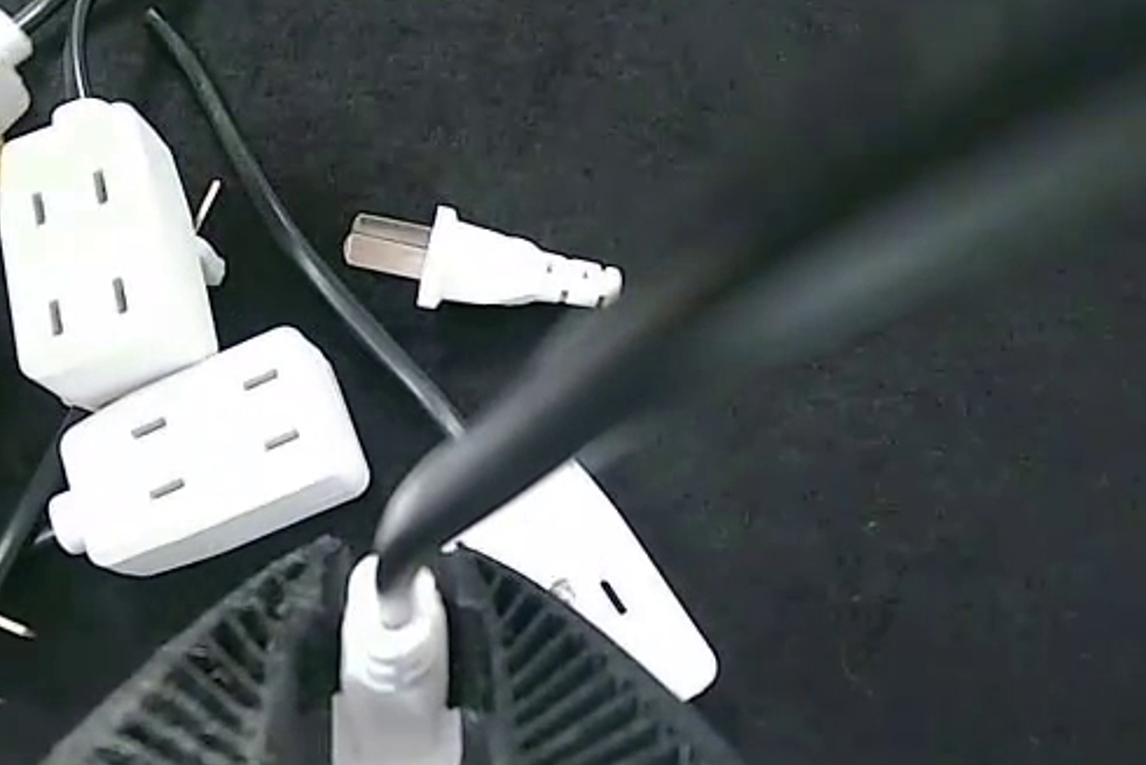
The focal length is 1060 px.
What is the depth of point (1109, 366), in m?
0.199
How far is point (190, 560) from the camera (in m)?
0.184
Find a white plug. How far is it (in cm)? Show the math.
Pixel: (387, 721)
Endpoints: (340, 676), (447, 676)
Apparent size = 447 - 340 = 107 px
Physical size ~ 1.2 cm
Depth = focal length * physical size / apparent size = 1060 * 1.2 / 107 = 11.9 cm
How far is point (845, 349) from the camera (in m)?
0.203
